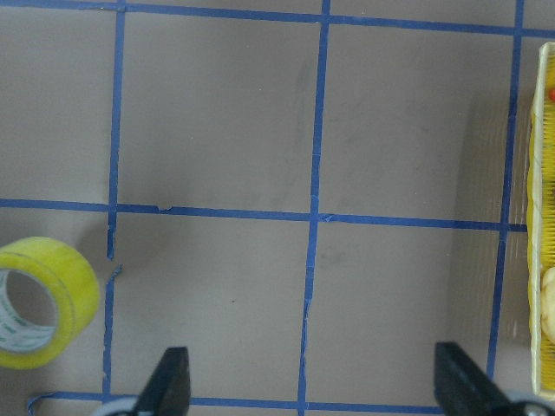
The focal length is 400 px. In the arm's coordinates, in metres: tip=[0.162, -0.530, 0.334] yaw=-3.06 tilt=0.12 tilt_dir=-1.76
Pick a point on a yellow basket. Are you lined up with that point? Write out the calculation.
Yellow basket: pixel (540, 217)
Where the gripper would land: (283, 258)
Error right in the image ≈ 0.271 m
Error up in the image ≈ 0.044 m
Image right, in the arm's axes = (cos(yaw), sin(yaw)) = (cos(-3.06), sin(-3.06)) = (-0.997, -0.082)
Image up, in the arm's axes = (-sin(yaw), cos(yaw)) = (0.082, -0.997)
Move = error right × image right + error up × image up = 0.271 × (-0.997, -0.082) + 0.044 × (0.082, -0.997) = (-0.267, -0.066) m
Goal = tip + move = (0.162, -0.530) + (-0.267, -0.066) = (-0.105, -0.596) m
Length of the move = √((-0.267)² + (-0.066)²) = 0.275 m
Lined up (within 0.02 m)? 0.275 ≥ 0.02, so no
